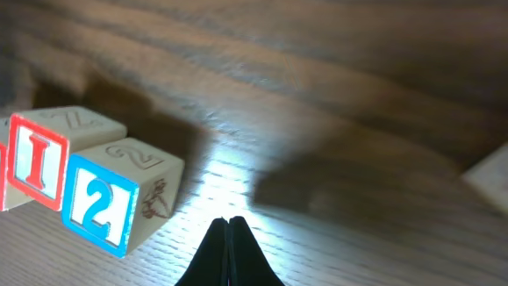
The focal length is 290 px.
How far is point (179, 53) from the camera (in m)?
0.109
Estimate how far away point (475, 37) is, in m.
0.077
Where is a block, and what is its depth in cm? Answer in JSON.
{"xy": [54, 132], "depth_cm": 9.8}
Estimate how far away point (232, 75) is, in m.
0.103
